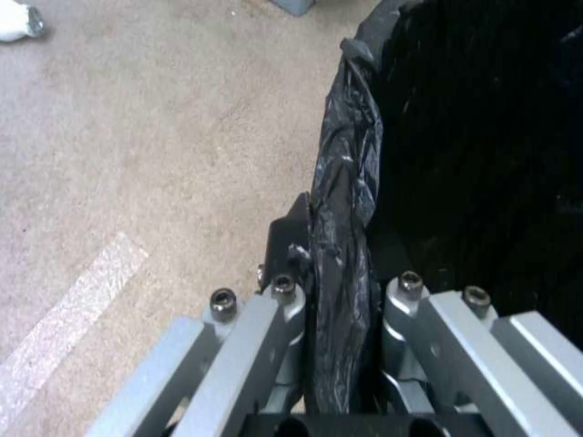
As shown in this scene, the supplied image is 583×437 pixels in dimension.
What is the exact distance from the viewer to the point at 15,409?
27.4 cm

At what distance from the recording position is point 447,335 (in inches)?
2.97

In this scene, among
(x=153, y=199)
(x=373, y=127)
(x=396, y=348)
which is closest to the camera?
(x=396, y=348)

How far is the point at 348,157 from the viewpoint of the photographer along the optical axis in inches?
4.65

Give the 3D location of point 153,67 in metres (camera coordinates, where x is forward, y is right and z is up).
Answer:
(0.438, -0.204, 0.173)

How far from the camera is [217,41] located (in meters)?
0.462

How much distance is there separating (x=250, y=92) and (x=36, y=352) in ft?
1.093

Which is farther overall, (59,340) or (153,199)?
(153,199)

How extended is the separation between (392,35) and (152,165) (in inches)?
12.80

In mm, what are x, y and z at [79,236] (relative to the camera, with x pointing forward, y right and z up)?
(337, -243, -12)

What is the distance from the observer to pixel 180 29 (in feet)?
1.541

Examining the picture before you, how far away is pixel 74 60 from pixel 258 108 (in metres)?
0.284

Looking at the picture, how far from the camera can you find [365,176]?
11.7 centimetres

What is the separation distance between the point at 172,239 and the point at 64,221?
0.130m

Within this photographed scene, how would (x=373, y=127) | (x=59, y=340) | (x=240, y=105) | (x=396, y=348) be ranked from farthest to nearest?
1. (x=240, y=105)
2. (x=59, y=340)
3. (x=373, y=127)
4. (x=396, y=348)

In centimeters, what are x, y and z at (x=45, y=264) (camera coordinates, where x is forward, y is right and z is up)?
(32.4, -27.1, -3.5)

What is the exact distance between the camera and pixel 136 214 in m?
0.350

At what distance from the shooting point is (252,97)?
1.386ft

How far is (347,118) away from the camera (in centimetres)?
12.7

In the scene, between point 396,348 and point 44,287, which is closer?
point 396,348

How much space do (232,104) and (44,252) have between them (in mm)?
260

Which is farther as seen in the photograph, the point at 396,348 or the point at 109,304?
the point at 109,304

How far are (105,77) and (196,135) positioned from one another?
0.164 m
